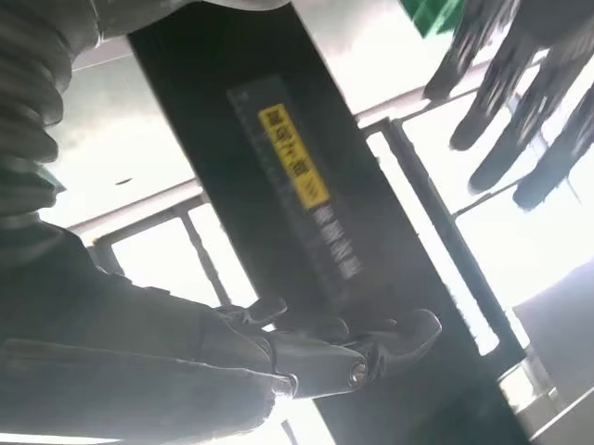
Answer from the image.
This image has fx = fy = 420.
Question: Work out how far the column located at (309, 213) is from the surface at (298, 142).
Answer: 59 mm.

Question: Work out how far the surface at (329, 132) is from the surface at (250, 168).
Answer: 69 mm.

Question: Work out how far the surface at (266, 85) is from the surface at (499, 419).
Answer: 306 mm.

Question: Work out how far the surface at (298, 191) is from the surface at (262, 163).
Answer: 36 mm.

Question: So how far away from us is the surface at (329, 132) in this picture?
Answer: 330 mm.

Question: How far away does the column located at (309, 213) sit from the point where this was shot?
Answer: 316 mm.

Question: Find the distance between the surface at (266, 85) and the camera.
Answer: 339 mm.

